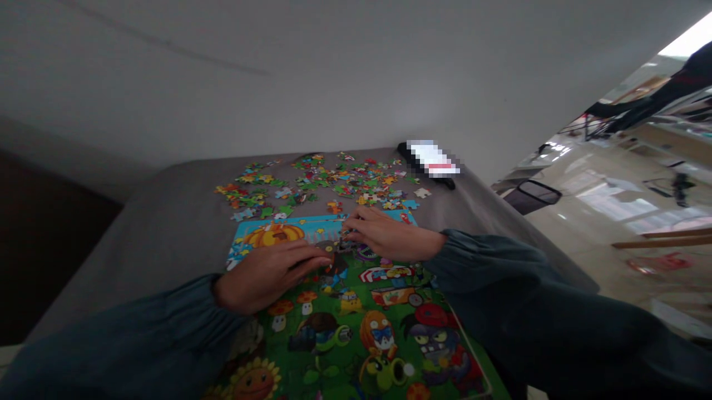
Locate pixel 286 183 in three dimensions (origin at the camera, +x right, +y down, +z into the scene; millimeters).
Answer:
(-155, -47, 371)

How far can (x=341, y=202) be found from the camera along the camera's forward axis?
0.348 meters

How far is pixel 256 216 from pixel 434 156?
1.448 ft

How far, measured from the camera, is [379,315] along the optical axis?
216mm

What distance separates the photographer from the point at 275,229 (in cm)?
29.5

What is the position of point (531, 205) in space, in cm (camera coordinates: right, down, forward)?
(108.3, 4.3, 113.6)

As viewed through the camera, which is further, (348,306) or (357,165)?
(357,165)

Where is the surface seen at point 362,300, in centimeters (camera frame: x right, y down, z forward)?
(0.1, 16.9, 22.6)

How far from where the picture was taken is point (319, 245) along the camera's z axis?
28.0 cm

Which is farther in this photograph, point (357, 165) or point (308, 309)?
point (357, 165)

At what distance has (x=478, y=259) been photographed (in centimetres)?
17.6

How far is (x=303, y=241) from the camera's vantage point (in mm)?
222

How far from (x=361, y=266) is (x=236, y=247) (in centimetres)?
19.0

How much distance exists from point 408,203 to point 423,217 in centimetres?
4.7

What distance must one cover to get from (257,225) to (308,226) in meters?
0.083

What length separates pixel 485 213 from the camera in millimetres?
354

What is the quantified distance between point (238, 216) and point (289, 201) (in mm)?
89

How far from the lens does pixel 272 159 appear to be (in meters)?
0.423

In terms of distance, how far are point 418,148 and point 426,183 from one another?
0.436 feet

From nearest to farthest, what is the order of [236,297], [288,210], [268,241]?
[236,297] < [268,241] < [288,210]

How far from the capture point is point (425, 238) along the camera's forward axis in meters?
0.207

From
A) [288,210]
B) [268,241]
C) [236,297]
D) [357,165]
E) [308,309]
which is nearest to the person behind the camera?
[236,297]

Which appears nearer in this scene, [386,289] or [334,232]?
[386,289]
